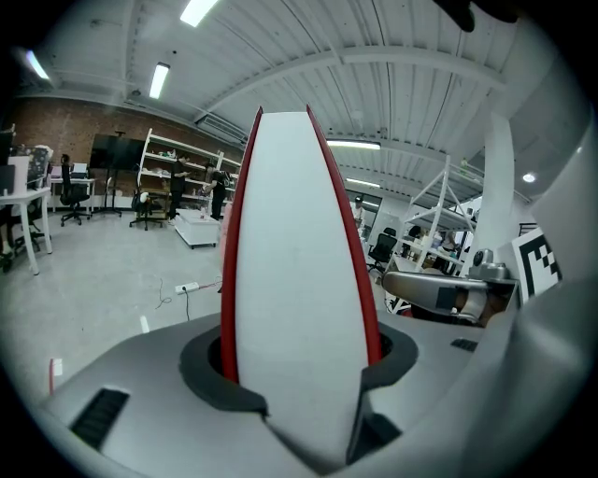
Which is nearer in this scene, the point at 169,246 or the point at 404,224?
the point at 169,246

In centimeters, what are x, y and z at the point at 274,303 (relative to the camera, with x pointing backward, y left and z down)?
(-5.5, 1.0, 2.7)

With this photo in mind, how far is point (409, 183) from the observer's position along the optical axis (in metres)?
3.511

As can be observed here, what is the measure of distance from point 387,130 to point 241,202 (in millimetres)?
3187

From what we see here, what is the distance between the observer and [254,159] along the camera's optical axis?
9.3 cm

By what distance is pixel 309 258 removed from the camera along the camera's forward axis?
0.204 ft

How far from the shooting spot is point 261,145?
0.324 feet

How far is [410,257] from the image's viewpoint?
159.90 inches

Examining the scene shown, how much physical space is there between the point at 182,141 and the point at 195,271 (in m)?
3.890

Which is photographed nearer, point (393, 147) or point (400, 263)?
point (400, 263)

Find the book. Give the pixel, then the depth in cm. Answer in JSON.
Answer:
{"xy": [297, 252], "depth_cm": 6.4}

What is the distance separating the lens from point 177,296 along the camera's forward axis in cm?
97.6

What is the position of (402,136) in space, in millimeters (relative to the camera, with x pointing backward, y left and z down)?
(-1943, -1945, -1909)

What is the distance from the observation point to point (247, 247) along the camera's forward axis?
6.6 centimetres

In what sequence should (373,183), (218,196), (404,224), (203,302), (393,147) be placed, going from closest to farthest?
(203,302)
(393,147)
(404,224)
(218,196)
(373,183)

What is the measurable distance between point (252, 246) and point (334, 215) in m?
0.044

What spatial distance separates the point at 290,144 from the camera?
98mm
